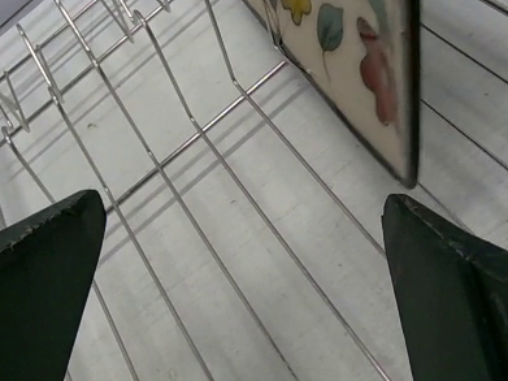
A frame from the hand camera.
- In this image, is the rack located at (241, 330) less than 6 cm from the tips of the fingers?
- no
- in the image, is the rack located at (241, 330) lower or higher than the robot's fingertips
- lower
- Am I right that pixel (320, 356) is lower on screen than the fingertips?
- yes
